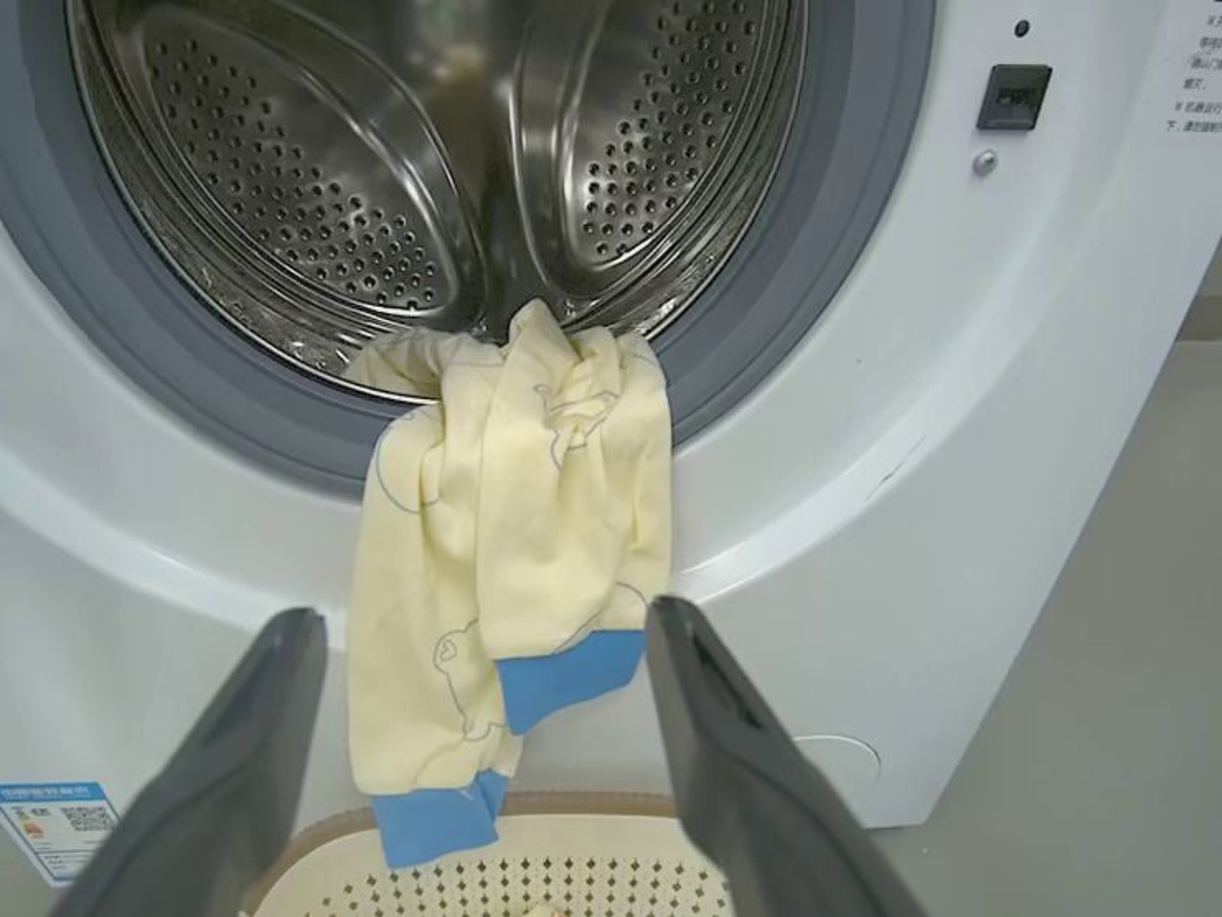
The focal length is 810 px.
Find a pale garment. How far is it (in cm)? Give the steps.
Location: (513, 548)
Endpoints: (355, 584), (665, 584)
Size in the image = 665 − 355 = 310 px
Real size ≈ 14.0 cm
Depth = focal length × real size ÷ size in the image = 810 × 14.0 ÷ 310 = 36.6 cm
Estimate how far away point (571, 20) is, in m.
0.282
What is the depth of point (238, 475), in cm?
34.6
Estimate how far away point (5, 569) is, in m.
0.341
